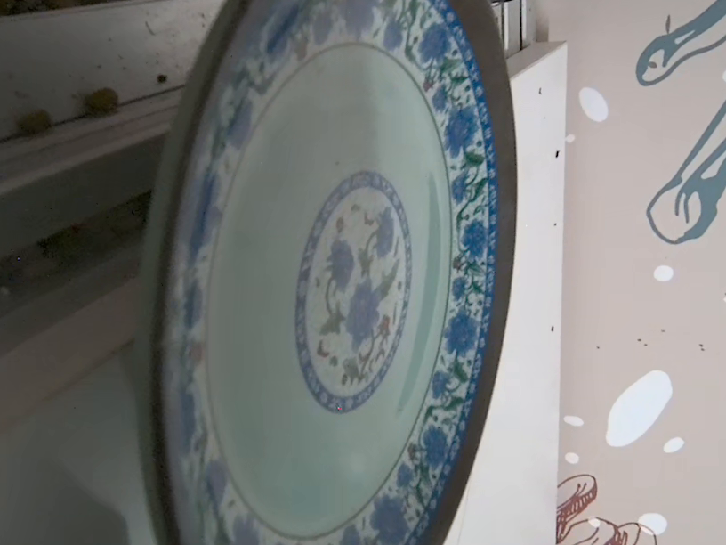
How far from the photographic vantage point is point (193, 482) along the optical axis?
92mm

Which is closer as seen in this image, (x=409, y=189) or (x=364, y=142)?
(x=364, y=142)

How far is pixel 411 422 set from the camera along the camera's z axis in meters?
0.175

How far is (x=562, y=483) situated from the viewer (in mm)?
448

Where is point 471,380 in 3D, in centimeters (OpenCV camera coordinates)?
(3.4, 3.2, 19.3)

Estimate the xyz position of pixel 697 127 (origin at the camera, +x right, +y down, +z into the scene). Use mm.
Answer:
(172, -70, 316)

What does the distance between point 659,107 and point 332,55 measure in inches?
10.21

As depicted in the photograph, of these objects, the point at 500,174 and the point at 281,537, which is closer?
the point at 281,537

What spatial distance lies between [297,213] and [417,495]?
0.303ft

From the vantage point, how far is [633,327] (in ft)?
1.232

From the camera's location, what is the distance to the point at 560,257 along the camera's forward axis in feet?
1.159

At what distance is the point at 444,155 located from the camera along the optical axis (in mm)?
172

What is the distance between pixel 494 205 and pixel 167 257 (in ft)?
0.445

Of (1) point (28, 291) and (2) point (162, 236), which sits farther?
(1) point (28, 291)

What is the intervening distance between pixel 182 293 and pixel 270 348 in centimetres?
3.2

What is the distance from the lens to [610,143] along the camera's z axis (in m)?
0.337

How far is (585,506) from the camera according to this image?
1.469 ft

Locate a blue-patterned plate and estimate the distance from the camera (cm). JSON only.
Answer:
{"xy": [328, 290], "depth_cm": 13.1}
